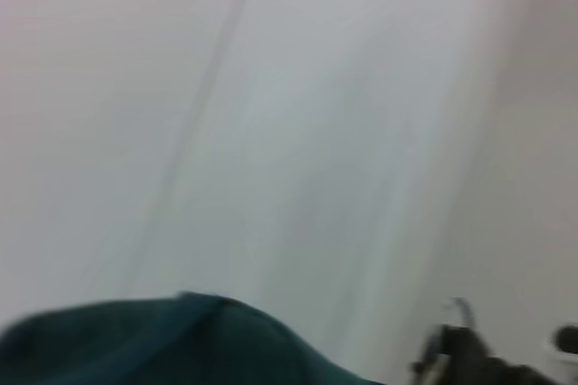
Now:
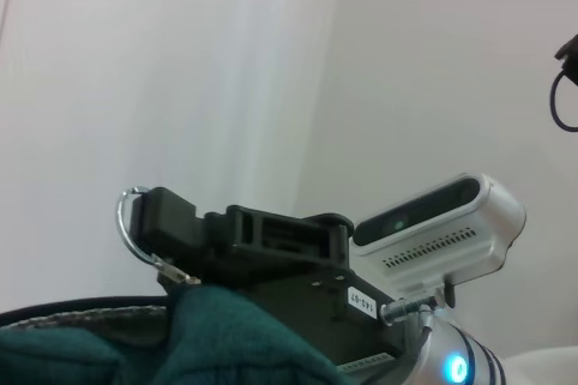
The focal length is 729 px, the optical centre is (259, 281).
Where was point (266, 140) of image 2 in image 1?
[400, 246]
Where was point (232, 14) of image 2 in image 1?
[389, 131]
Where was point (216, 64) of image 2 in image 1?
[367, 173]
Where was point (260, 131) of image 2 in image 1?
[396, 237]
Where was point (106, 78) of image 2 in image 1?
[271, 177]
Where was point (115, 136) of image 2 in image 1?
[269, 227]
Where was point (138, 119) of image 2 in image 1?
[291, 214]
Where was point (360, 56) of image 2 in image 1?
[504, 180]
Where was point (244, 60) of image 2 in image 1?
[392, 171]
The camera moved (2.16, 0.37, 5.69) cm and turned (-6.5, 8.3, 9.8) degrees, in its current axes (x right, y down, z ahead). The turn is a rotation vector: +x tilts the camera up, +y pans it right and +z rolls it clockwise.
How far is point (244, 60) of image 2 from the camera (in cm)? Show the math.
In image 1: (392, 171)
Lens distortion: small
Corrected for the turn = (392, 171) rotated by (6.5, -8.3, -9.8) degrees = (259, 75)
Parallax in x = 259 - 244 = 15 px
Pixels from centre = 259 - 259 = 0 px
Depth = (focal length · move right - pixels from centre · move ahead) / parallax = (729 · 2.16 - 0 · 5.69) / 15 = (1574.64 - 0) / 15 = 1574.64 / 15 = 105.0 cm
